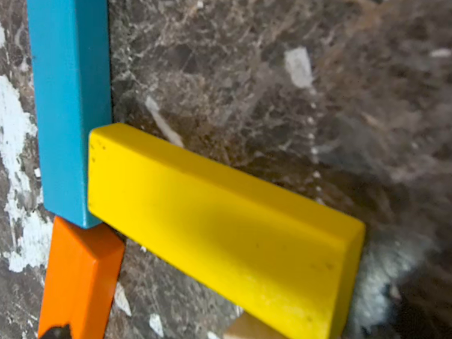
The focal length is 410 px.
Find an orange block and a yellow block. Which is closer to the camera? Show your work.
Orange block: pixel (83, 267), depth ≈ 15.4 cm
Yellow block: pixel (264, 244), depth ≈ 10.1 cm
Comparison: 10.1 < 15.4
Answer: yellow block
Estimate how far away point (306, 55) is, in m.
0.102
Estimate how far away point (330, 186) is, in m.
0.104
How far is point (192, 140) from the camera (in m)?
0.130
